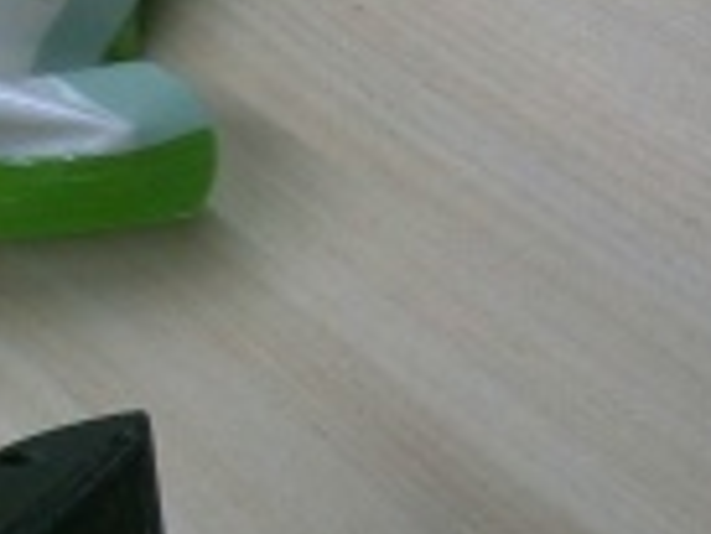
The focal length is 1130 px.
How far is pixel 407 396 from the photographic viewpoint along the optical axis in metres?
0.150

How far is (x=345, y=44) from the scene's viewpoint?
17.5 cm

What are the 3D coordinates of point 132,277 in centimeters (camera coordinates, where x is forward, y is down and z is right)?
(17.2, 0.2, -3.1)

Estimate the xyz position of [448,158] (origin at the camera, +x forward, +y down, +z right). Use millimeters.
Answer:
(162, -15, 14)

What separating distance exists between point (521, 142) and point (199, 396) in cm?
5.7

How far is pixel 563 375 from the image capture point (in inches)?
5.66

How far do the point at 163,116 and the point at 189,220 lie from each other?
1.9 cm

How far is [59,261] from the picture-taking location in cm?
17.8

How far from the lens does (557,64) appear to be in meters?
0.162

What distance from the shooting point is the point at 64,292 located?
175 millimetres

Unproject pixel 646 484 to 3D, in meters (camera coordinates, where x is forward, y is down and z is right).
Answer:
(0.135, 0.027, 0.036)

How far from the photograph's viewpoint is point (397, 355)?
153 millimetres

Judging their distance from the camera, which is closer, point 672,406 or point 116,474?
point 116,474

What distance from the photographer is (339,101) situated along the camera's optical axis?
17.2cm

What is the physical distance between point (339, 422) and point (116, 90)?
0.173ft

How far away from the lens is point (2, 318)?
6.99 inches

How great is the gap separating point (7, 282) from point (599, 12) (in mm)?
95

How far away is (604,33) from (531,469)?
0.209ft

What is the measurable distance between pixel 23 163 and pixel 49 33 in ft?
0.073
